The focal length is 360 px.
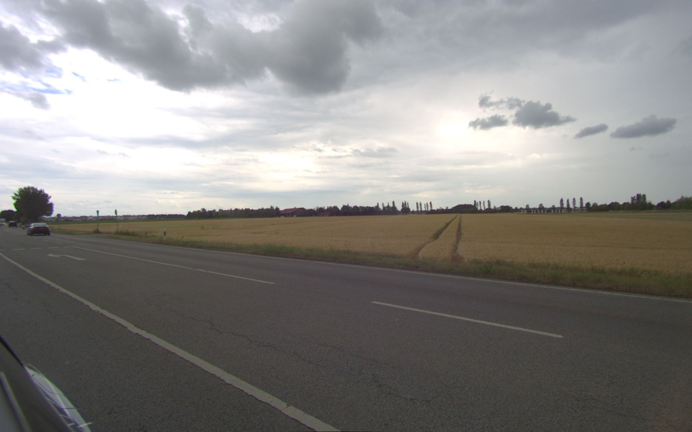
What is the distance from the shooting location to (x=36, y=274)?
411 inches

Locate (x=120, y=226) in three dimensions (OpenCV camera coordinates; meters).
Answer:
(-23.85, 1.26, 38.97)

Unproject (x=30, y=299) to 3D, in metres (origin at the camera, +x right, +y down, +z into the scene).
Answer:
(-5.96, 1.58, 6.90)

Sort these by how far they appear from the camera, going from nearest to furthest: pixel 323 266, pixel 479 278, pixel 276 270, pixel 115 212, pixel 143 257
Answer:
pixel 479 278, pixel 276 270, pixel 323 266, pixel 143 257, pixel 115 212

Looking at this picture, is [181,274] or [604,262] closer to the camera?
[181,274]

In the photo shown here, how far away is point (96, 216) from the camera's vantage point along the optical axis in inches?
1755

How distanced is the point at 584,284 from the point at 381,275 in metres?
4.70

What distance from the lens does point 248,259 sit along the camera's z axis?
14.8m

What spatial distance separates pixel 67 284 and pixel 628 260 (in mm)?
16334

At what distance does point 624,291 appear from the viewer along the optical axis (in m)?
7.44

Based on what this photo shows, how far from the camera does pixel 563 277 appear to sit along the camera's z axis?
27.9 ft

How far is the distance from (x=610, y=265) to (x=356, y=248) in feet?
35.3

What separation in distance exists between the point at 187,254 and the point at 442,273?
1241cm

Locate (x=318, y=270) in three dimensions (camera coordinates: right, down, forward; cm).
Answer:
(-67, 166, 1094)

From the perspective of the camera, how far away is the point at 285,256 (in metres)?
15.0

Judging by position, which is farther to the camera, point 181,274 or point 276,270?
point 276,270

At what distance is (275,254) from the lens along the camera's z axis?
15524 mm

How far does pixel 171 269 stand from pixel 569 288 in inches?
431

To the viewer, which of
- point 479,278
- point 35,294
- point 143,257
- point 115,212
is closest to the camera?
point 35,294

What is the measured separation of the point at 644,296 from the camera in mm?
6872

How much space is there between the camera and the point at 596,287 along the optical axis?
7.83 meters

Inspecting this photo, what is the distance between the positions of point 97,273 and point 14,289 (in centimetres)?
285

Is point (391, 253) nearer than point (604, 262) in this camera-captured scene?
No
